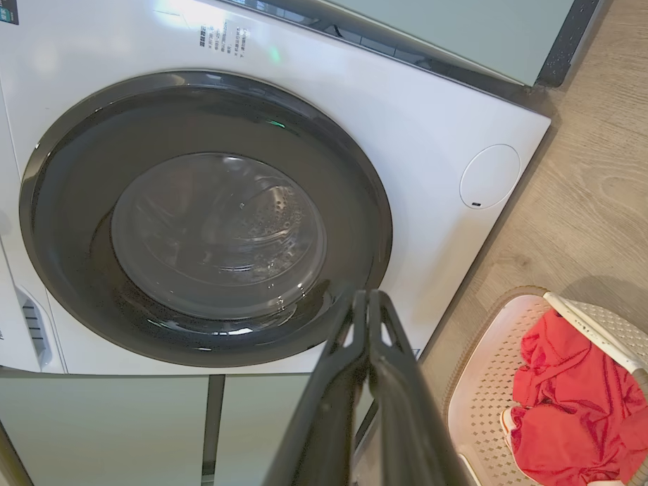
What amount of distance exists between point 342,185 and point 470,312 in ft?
1.315

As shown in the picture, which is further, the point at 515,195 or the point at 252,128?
the point at 515,195

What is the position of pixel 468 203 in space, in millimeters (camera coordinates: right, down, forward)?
(246, -67, 569)

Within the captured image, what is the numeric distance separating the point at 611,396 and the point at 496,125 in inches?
15.29

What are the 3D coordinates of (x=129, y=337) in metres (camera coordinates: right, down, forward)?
(-0.299, 0.146, 0.572)

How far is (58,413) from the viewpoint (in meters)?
0.699

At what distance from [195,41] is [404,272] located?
18.11 inches

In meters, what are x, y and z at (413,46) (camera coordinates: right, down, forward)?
(0.116, -0.255, 0.437)

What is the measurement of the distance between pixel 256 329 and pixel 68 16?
0.484 metres

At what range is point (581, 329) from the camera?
29.5cm

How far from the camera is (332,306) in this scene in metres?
0.605

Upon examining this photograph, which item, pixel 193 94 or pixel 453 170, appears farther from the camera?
pixel 453 170

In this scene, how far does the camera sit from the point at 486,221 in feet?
1.966

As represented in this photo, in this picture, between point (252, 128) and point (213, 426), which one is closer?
point (252, 128)

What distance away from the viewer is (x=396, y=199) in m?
0.538

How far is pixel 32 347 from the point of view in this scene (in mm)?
619

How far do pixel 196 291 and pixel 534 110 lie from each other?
0.636 metres

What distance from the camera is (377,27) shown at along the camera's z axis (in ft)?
1.382

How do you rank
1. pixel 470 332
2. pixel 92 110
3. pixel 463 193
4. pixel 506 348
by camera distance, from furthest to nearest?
pixel 470 332 > pixel 463 193 > pixel 506 348 > pixel 92 110

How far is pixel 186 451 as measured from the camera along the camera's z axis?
839mm

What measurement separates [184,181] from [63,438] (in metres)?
0.645

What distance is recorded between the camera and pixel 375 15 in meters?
0.414

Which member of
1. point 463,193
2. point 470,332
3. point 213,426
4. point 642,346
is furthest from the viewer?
point 213,426
